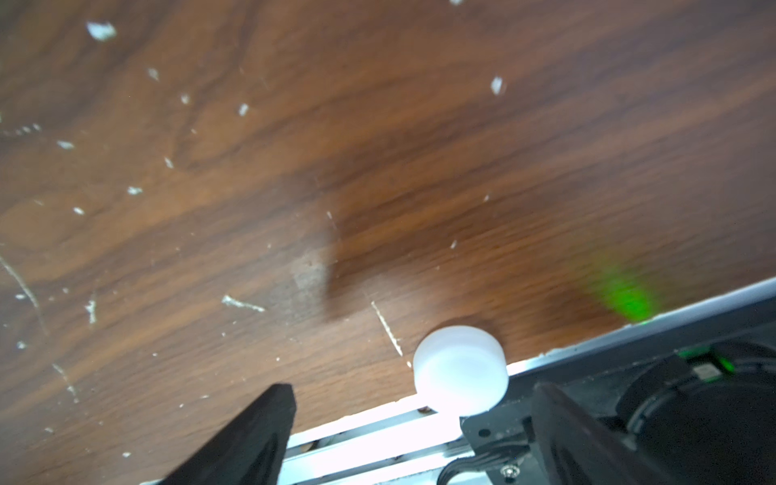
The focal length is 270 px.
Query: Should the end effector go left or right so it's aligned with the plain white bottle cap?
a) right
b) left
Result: a
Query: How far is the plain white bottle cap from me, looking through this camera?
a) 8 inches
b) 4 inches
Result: b
